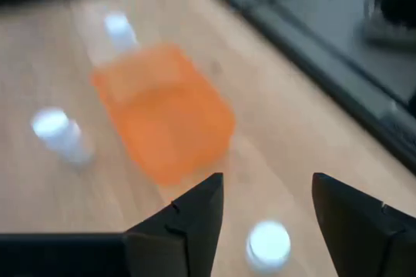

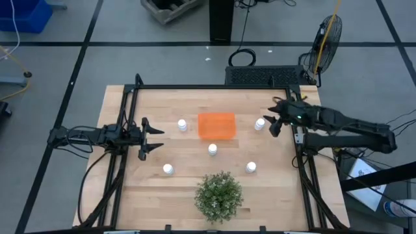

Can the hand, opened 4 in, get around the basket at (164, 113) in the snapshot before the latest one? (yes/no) No.
